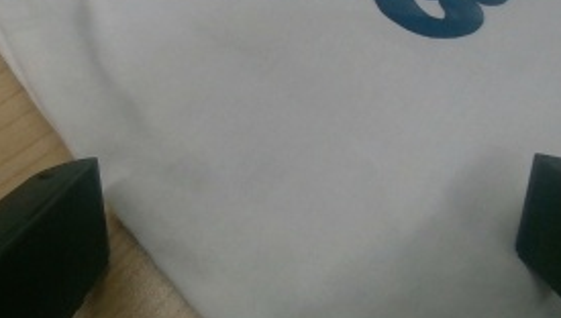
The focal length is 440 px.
Operator: Compute the norm of the vector from the spot at pixel 419,41 to the spot at pixel 404,263. Report lengths in centimetres.
Robot: 6.3 centimeters.
Operator: How do the spot at pixel 435,58 and the spot at pixel 325,298 compare, which is closer to the camera?
Robot: The spot at pixel 325,298.
Operator: The spot at pixel 490,272 — depth, in centimetres?
Robot: 9.7 centimeters.
Operator: What's the as-the-crow-flies distance from the spot at pixel 325,298 to the spot at pixel 180,125, in centimetres?
Robot: 5.4 centimeters.
Operator: In three-dimensional space, how far apart are the spot at pixel 490,272 and the spot at pixel 82,194, in centimetres?
Robot: 8.5 centimeters.
Operator: Work out which of the spot at pixel 404,263 and the spot at pixel 82,194 is closer to the camera.
Robot: The spot at pixel 82,194.
